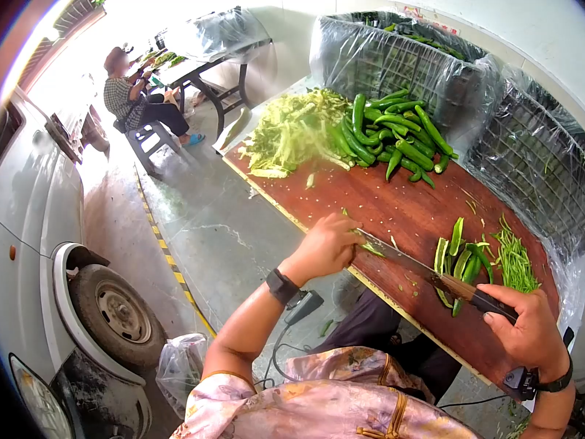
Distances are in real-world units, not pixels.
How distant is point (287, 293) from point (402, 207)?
0.940 ft

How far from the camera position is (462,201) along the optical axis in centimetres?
40.8

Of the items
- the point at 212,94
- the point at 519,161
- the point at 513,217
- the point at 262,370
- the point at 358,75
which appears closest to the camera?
the point at 519,161

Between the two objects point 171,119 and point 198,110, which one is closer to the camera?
point 171,119

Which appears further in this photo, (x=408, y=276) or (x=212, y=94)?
(x=212, y=94)

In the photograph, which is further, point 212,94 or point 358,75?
point 212,94

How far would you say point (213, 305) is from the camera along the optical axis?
42.07 inches

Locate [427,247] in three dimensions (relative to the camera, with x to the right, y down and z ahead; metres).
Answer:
(0.259, 0.053, 0.375)

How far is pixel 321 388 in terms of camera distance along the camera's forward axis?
0.217 meters

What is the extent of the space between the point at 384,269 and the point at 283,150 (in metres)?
0.333

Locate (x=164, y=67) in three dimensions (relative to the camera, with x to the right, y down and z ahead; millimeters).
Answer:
(-1030, -1166, 1223)

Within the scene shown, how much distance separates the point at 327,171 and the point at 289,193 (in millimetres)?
97

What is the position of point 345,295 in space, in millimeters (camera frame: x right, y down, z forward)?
(257, 372, 1040)

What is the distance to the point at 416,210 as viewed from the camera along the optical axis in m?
0.415

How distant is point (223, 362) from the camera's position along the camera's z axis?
277 mm

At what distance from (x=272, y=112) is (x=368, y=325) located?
558mm

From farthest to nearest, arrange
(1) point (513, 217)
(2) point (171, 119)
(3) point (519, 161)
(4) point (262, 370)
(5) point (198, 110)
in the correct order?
(5) point (198, 110) → (2) point (171, 119) → (4) point (262, 370) → (1) point (513, 217) → (3) point (519, 161)

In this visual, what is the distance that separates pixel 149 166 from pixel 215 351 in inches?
75.84

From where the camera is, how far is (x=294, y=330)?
39.54 inches

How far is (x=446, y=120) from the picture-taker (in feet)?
1.348

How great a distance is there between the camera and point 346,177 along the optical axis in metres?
0.471

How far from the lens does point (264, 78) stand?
57.04 inches

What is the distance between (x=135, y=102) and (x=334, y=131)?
1.592 m
